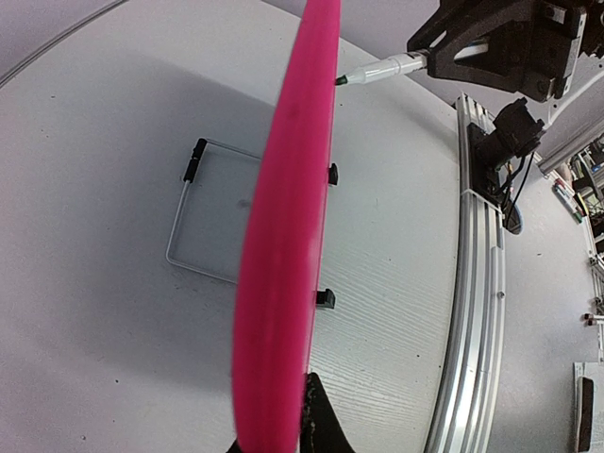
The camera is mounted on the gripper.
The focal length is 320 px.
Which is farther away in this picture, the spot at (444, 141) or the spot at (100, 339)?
The spot at (444, 141)
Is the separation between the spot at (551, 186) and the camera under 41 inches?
Yes
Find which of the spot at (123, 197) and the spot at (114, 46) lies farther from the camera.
The spot at (114, 46)
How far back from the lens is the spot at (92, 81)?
13.9 inches
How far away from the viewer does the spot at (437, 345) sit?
13.7 inches
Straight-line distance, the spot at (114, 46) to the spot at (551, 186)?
39.9 inches
